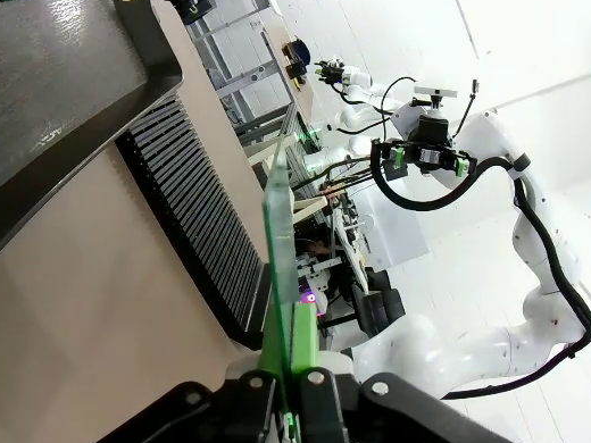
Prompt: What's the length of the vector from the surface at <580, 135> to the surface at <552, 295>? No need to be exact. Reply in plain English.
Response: Around 180 inches.

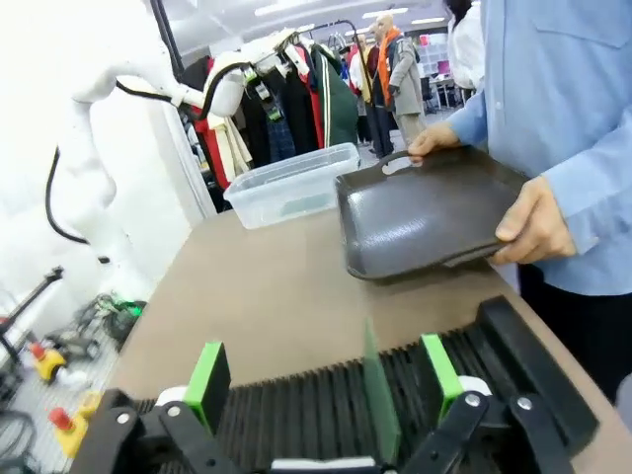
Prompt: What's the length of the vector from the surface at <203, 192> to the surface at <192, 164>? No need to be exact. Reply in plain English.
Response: Around 8 inches.

